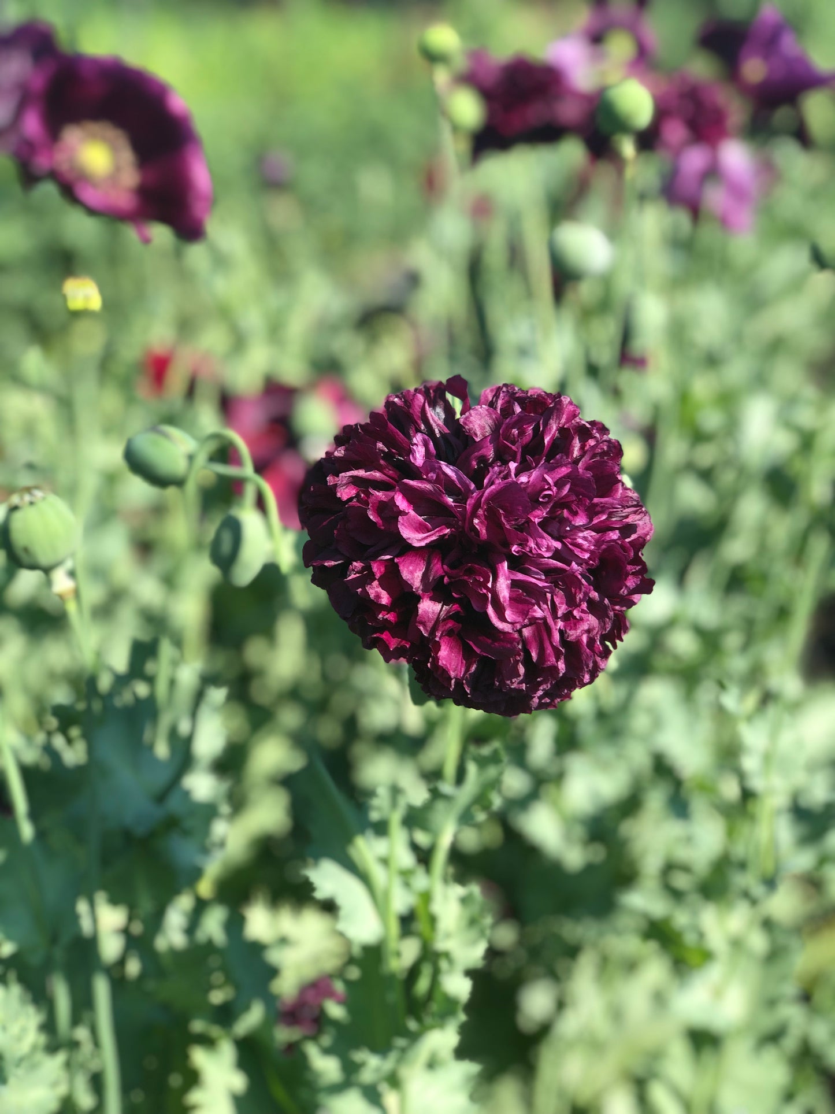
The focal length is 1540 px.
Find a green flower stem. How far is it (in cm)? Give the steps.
Location: (451, 781)
Opposite edges: (431, 908), (457, 705)
Size in pixels = √((457 − 431)² + (908 − 705)²) = 205 px
True size ≈ 6.6 cm
Depth = focal length × true size ÷ size in pixels = 1540 × 6.6 ÷ 205 = 49.6 cm
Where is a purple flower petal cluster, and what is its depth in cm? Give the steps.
Location: (480, 543)
Opposite edges: (333, 449), (623, 633)
Size in pixels = √((623 − 333)² + (633 − 449)²) = 343 px
True size ≈ 9.3 cm
Depth = focal length × true size ÷ size in pixels = 1540 × 9.3 ÷ 343 = 41.8 cm
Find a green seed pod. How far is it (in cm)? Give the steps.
Location: (241, 546)
Opposite edges: (235, 586), (247, 510)
Size in pixels = √((247 − 235)² + (586 − 510)²) = 77 px
True size ≈ 2.4 cm
Depth = focal length × true size ÷ size in pixels = 1540 × 2.4 ÷ 77 = 48.0 cm
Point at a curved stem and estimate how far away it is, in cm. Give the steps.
Location: (268, 510)
Opposite edges: (232, 465), (292, 564)
Size in pixels = √((292 − 232)² + (564 − 465)²) = 116 px
True size ≈ 3.6 cm
Depth = focal length × true size ÷ size in pixels = 1540 × 3.6 ÷ 116 = 47.8 cm
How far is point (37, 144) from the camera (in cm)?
62.5
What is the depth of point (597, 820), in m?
0.69
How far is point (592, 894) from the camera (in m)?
0.68
